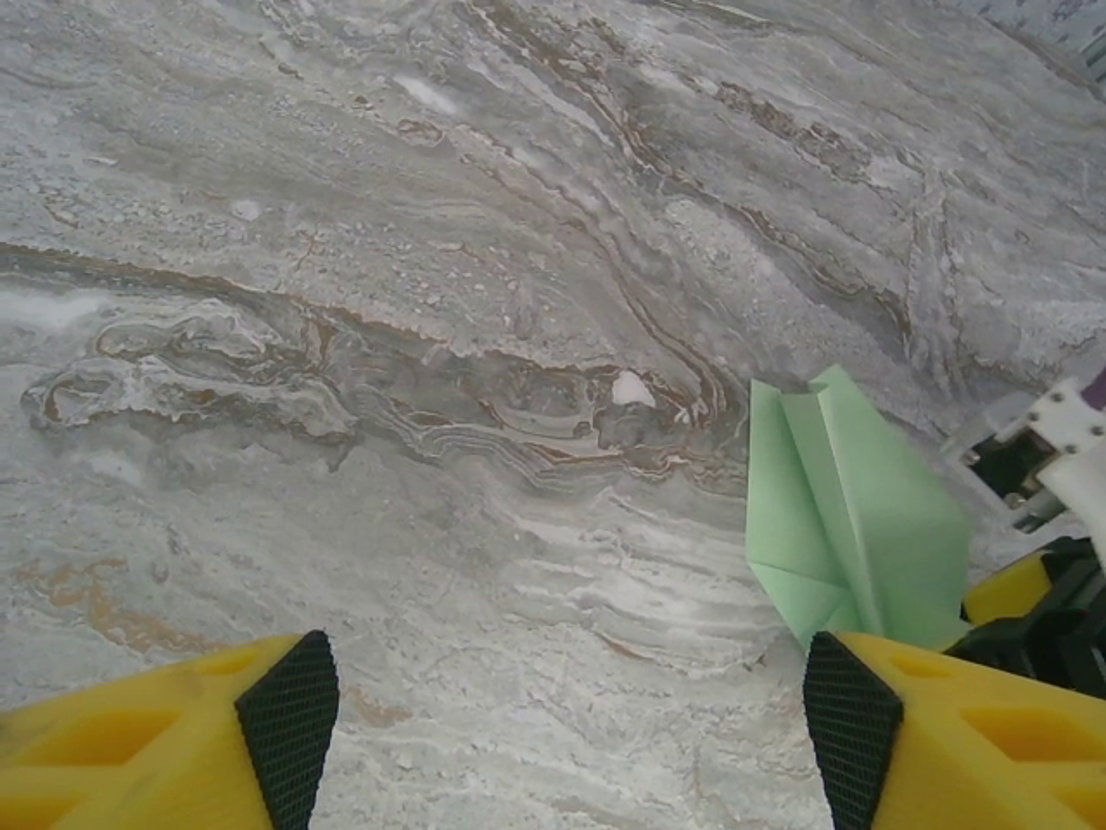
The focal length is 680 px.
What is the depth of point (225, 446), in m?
0.24
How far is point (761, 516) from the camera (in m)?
0.31
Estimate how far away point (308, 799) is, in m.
0.09
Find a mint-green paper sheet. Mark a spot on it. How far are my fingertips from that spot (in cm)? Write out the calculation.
Where the fingertips would meet: at (571, 671), depth ~ 9.3 cm
Mint-green paper sheet: at (858, 536), depth ~ 29.8 cm
Forward = object depth - fingertip depth = 29.8 - 9.3 = 20.5 cm
Right of the fingertips ~ 12.9 cm
Down from the fingertips ~ 1.8 cm
Distance = sqrt(forward**2 + right**2 + down**2) = sqrt(20.5**2 + 12.9**2 + 1.8**2) = 24.3 cm
